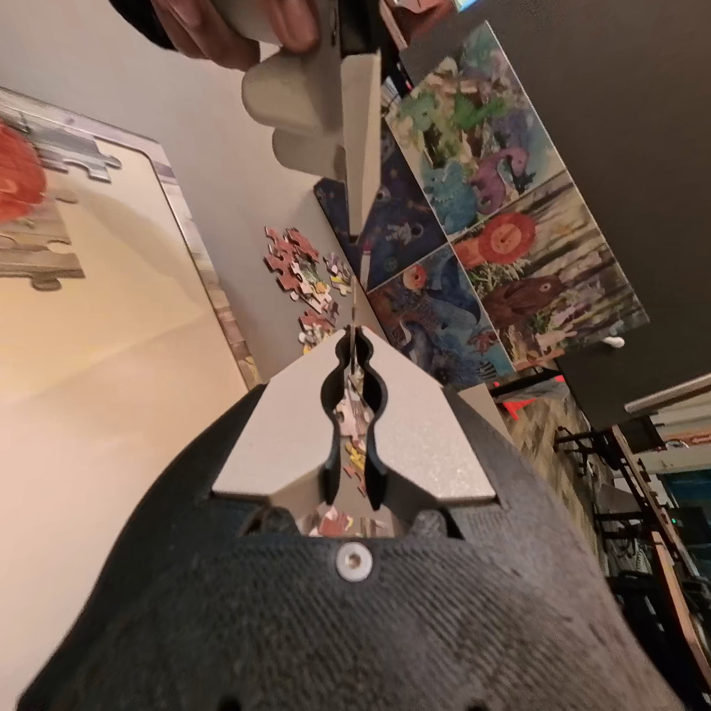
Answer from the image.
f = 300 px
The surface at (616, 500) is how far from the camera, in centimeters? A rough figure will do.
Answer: 383 cm
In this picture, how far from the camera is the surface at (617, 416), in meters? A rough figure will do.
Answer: 0.31 m
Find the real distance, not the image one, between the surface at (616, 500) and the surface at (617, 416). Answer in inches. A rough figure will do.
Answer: 197 in
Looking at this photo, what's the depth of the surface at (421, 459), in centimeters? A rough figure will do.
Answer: 7 cm
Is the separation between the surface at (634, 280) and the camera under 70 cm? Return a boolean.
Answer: true
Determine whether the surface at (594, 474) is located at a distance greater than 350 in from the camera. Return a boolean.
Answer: false
